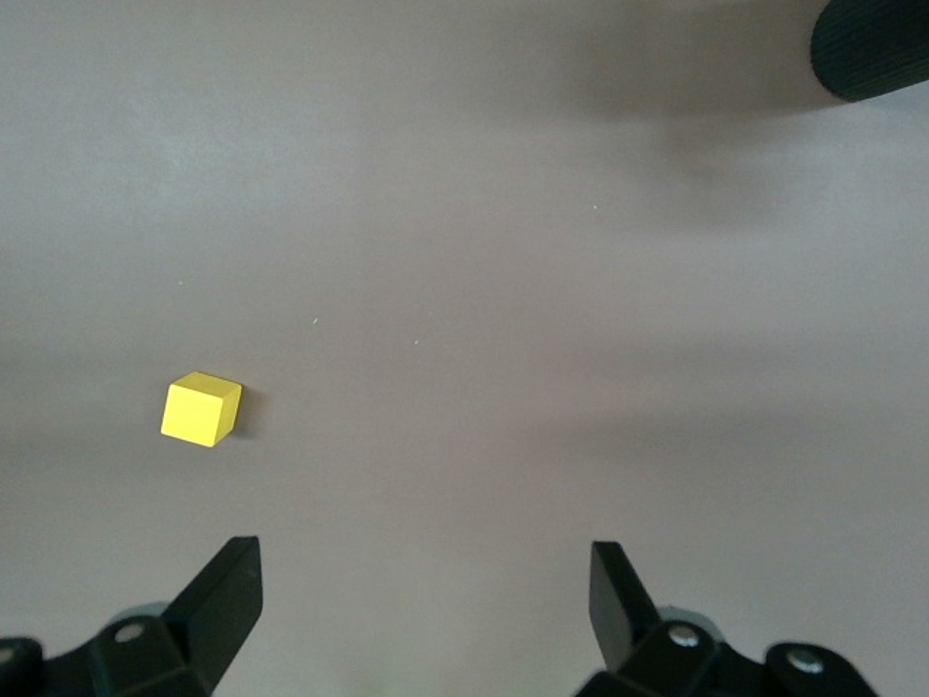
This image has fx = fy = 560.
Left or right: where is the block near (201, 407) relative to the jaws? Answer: left
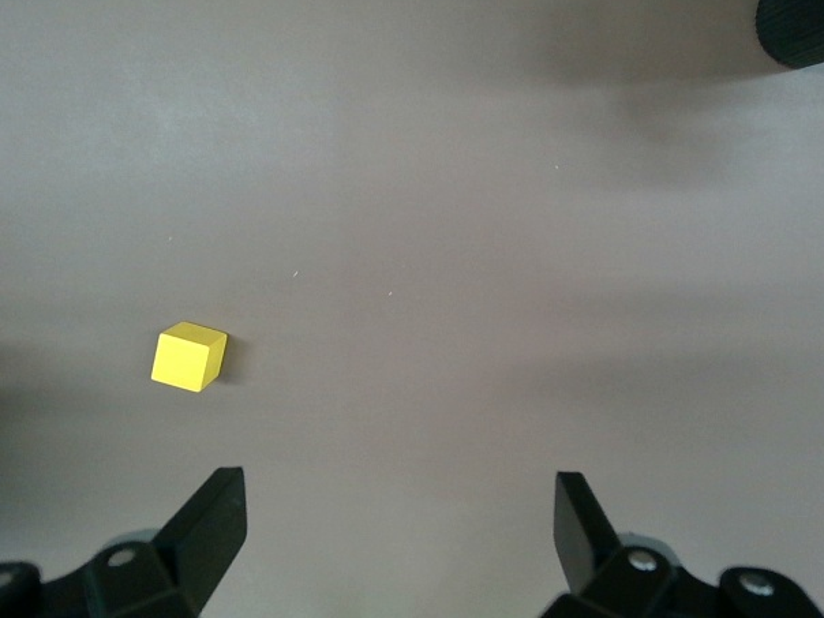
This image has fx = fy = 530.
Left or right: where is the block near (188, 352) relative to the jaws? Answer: left
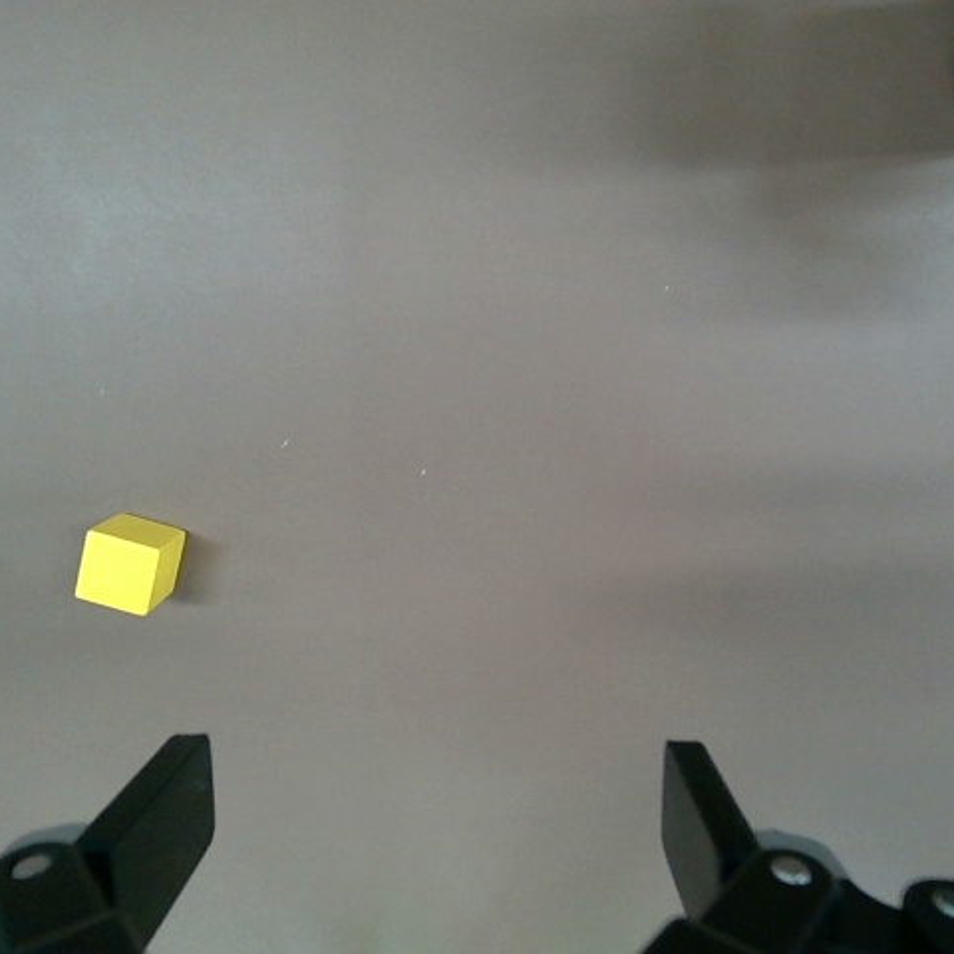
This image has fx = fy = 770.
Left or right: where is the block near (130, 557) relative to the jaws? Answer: left
